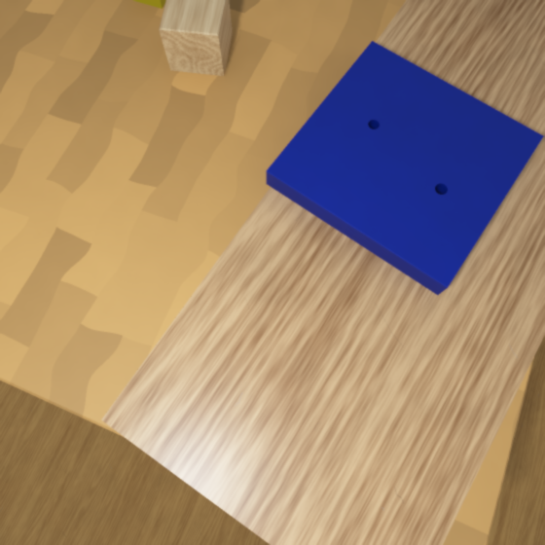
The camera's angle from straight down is 17 degrees.
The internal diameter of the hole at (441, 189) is 1.0 cm.
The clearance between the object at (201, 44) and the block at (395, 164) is 10.0 cm.
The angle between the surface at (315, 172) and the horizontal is 0 degrees.
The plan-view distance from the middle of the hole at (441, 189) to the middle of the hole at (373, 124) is 8.0 cm.
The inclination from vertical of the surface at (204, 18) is 90 degrees.
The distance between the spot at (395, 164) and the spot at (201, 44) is 19.9 cm.
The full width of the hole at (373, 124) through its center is 1.0 cm.
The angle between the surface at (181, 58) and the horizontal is 90 degrees.
